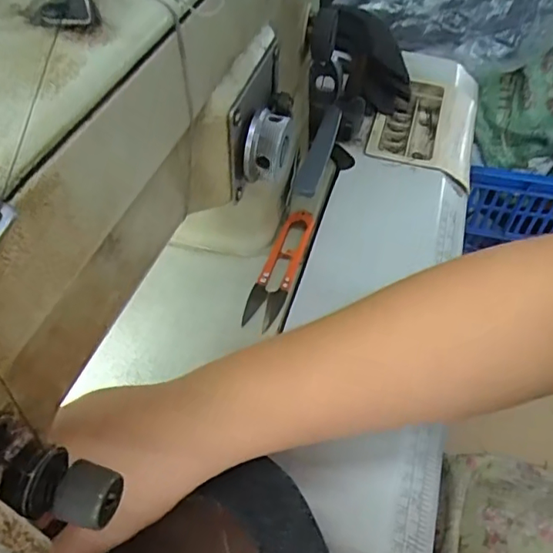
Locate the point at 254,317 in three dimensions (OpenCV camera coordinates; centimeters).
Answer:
(-1.6, 2.9, 37.9)

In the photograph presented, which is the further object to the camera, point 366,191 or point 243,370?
point 366,191

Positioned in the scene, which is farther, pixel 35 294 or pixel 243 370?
pixel 243 370

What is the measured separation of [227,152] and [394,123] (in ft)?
1.099

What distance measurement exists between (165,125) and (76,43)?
0.162ft

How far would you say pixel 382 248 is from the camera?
455 millimetres

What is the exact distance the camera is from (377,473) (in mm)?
318

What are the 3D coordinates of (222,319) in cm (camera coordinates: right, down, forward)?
(-3.9, 3.1, 38.1)

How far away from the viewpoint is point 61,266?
0.166 m

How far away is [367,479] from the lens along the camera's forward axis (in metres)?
0.314

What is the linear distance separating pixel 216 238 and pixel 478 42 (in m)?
0.465

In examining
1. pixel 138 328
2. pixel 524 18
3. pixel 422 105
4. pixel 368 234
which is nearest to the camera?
pixel 138 328

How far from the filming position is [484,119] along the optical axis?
0.742 m

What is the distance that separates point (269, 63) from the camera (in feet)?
0.968

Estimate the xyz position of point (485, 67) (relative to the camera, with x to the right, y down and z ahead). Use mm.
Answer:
(264, -264, 674)

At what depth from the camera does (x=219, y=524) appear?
25.1 centimetres

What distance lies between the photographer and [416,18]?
690 millimetres

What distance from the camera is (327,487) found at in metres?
0.308

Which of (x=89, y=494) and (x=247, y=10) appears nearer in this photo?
(x=89, y=494)

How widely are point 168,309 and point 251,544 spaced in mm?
186

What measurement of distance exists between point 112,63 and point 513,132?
2.205ft

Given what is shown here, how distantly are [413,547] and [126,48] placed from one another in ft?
0.960

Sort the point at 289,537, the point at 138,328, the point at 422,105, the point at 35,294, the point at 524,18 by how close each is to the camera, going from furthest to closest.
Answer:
1. the point at 524,18
2. the point at 422,105
3. the point at 138,328
4. the point at 289,537
5. the point at 35,294
